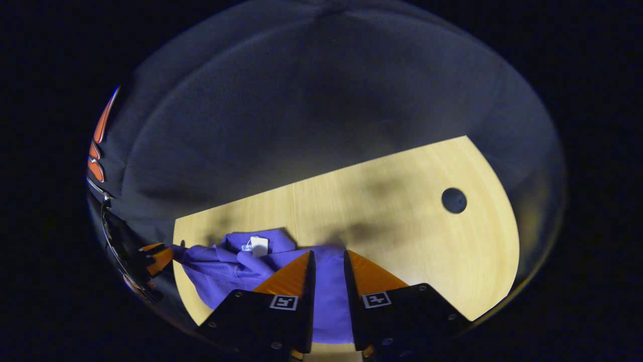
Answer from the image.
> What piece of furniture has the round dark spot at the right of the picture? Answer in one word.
Table
> Camera distance of the table at (391,201), in mm?
270 mm
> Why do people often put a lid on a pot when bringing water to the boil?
A lid traps heat, so the water boils sooner.
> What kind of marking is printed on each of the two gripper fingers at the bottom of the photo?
Black-and-white square markers
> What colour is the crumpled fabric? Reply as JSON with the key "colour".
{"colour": "purple"}
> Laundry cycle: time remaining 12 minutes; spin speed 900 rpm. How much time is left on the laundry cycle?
The laundry cycle has 12 minutes left.
